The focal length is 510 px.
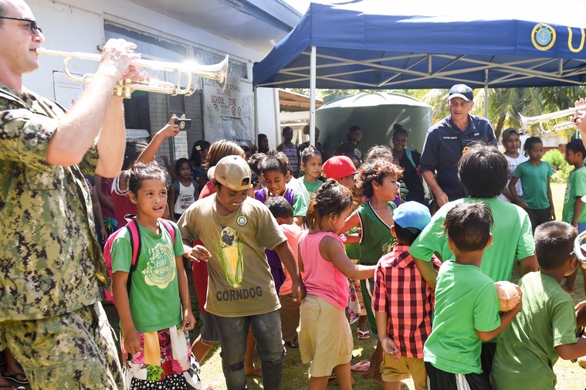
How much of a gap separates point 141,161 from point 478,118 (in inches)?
113

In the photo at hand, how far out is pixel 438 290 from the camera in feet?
7.71

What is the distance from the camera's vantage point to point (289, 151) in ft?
28.9

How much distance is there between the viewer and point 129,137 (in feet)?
21.8

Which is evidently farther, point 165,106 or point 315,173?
point 165,106

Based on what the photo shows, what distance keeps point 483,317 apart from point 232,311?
1.59 meters

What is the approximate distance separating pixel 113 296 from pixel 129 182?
0.64 meters

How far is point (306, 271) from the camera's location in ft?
10.8

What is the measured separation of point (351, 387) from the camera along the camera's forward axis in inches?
137

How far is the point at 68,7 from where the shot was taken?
5.48m

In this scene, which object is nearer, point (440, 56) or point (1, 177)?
point (1, 177)

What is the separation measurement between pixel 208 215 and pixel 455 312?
1.65m

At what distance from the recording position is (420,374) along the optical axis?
275 cm

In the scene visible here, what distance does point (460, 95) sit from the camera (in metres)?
4.41

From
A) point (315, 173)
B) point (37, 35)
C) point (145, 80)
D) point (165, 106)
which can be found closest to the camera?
point (37, 35)

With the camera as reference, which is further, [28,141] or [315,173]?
[315,173]

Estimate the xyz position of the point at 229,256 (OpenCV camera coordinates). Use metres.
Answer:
(-0.39, 0.38, 3.20)

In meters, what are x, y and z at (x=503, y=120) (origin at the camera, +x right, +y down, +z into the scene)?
(8.92, -3.13, 21.34)

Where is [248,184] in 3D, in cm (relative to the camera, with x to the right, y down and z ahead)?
(-26, -6, 313)

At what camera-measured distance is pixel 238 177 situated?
307 centimetres

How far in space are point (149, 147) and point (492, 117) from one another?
20231 millimetres

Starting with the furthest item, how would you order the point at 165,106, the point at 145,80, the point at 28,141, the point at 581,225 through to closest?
the point at 165,106, the point at 581,225, the point at 145,80, the point at 28,141

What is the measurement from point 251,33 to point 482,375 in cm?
742
